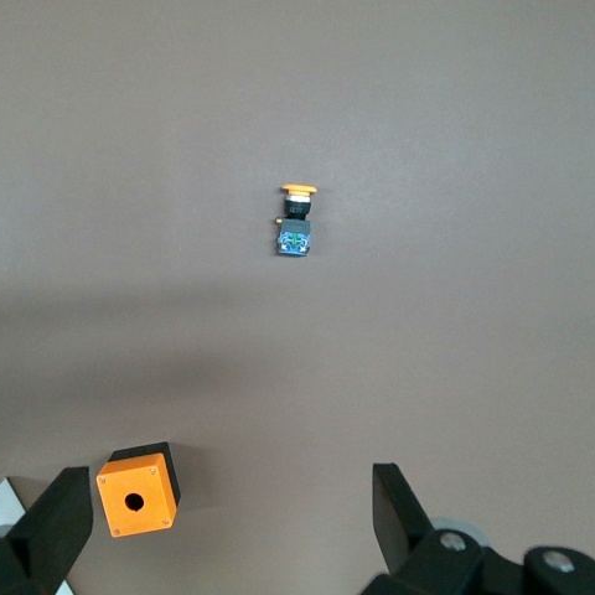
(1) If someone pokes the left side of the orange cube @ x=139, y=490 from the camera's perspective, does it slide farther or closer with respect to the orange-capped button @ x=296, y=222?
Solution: Closer.
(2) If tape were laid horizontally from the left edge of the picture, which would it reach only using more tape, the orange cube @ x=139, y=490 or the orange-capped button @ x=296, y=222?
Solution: The orange-capped button.
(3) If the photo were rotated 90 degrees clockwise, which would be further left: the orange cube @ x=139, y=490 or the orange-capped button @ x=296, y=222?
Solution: The orange cube.
